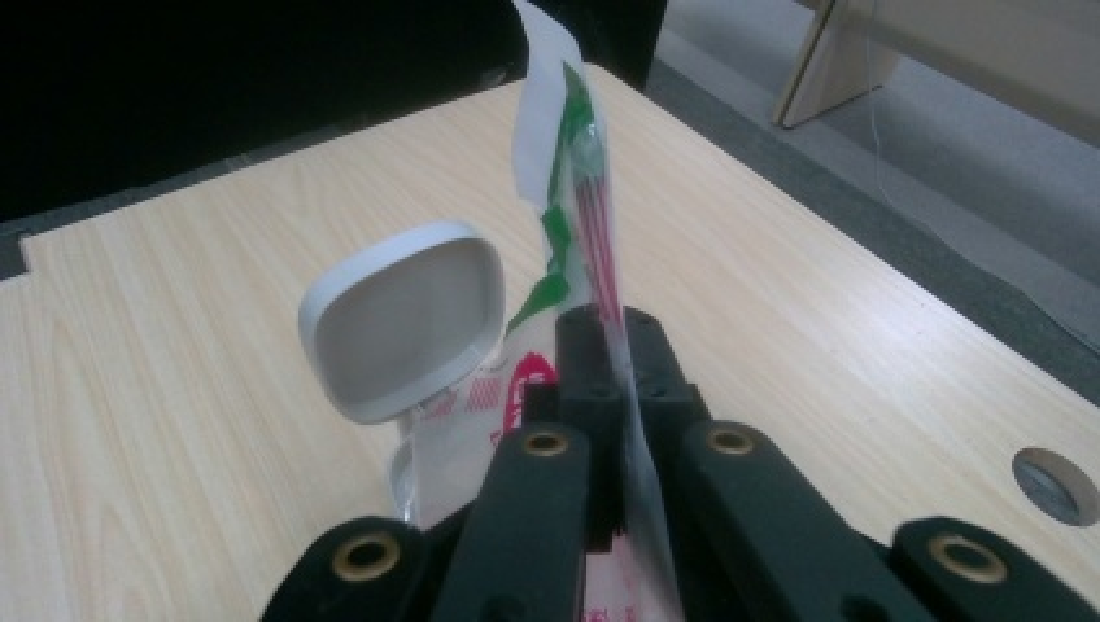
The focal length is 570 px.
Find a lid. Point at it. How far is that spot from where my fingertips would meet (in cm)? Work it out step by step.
Where the fingertips would meet: pixel (593, 344), depth ≈ 11.2 cm
Lid: pixel (403, 309), depth ≈ 19.3 cm
Ahead = object depth - fingertip depth = 19.3 - 11.2 = 8.1 cm
Right of the fingertips ≈ -5.9 cm
Down from the fingertips ≈ -0.7 cm
Distance = √(ahead² + right² + down²) = √(8.1² + (-5.9)² + (-0.7)²) = 10.0 cm
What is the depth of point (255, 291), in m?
0.389
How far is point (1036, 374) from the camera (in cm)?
39.3
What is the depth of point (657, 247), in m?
0.443
